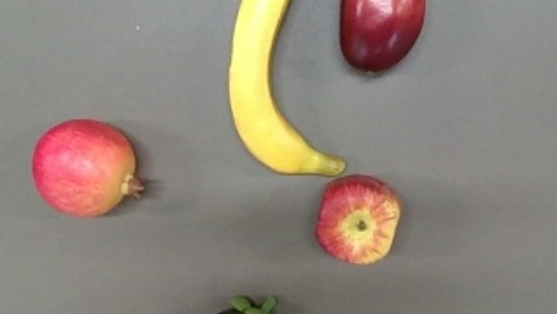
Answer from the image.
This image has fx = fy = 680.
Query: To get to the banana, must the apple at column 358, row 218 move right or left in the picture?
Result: left
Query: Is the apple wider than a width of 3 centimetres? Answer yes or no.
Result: yes
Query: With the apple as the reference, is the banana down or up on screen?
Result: up
